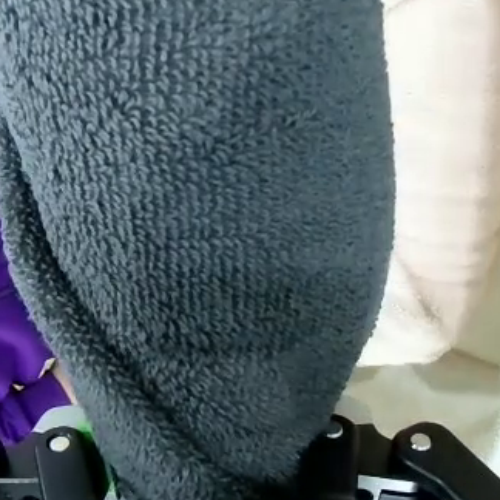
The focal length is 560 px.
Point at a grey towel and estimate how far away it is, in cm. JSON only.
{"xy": [195, 175], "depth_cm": 7.6}
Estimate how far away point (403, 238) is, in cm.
21.8
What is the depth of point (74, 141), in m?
0.075
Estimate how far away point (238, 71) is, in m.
0.072
